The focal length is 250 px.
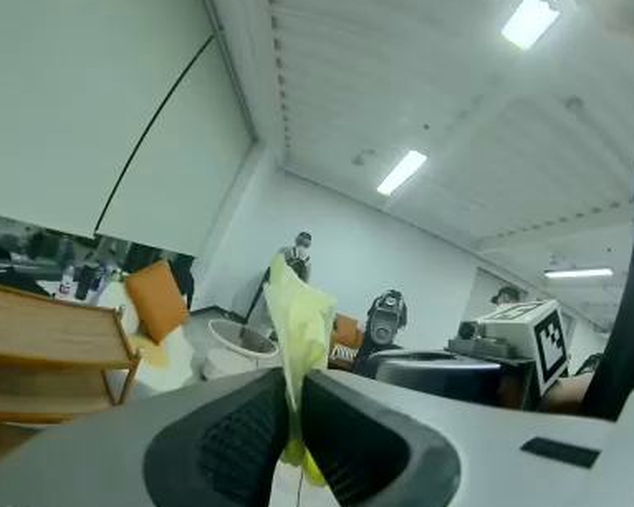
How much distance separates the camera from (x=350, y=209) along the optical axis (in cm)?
433.5

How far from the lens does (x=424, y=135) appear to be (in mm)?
2443

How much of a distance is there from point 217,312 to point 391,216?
3.382m

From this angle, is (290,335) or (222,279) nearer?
(290,335)

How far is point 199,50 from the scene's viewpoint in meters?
1.454

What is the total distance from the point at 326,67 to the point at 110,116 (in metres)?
1.881

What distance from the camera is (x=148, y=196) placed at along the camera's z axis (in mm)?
1671

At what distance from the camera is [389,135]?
267.3cm

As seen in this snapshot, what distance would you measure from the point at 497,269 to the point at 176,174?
561.0 centimetres

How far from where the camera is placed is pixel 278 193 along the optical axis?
418.1cm

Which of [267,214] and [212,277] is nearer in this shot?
[212,277]

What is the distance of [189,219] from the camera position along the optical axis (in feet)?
8.047

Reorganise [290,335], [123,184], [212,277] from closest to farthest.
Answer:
[290,335] < [123,184] < [212,277]

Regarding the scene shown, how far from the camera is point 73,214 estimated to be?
1044mm

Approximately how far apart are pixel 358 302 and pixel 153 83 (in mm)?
3914

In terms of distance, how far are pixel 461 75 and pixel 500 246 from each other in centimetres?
317.6

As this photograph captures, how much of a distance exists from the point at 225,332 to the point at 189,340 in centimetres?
74.4

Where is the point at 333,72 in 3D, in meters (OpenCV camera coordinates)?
(0.189, -1.710, 2.068)

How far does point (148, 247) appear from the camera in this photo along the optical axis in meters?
2.072

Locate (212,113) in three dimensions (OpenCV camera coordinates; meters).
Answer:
(-0.961, -1.331, 2.050)

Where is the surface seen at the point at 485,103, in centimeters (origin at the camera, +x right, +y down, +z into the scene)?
(138.3, -118.7, 166.2)

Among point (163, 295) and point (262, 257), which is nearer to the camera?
point (163, 295)

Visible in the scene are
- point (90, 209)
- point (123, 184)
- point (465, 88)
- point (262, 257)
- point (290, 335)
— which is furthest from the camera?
point (262, 257)
